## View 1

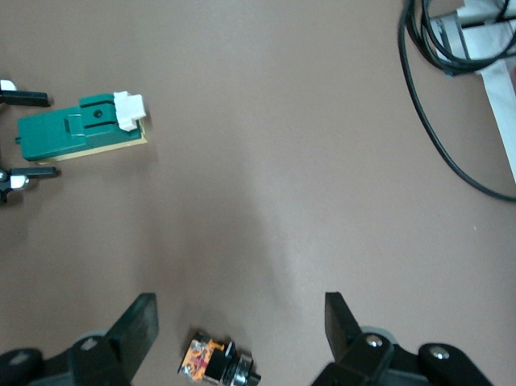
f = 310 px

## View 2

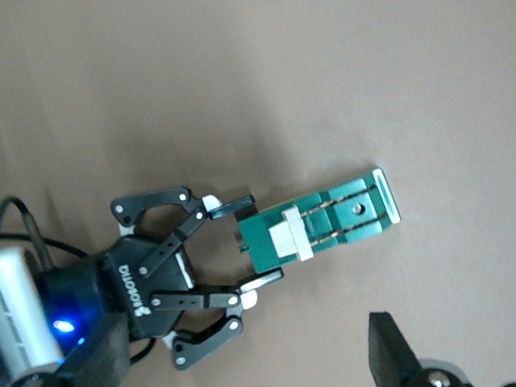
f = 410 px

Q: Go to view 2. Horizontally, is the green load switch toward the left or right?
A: right
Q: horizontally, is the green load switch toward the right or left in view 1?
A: left
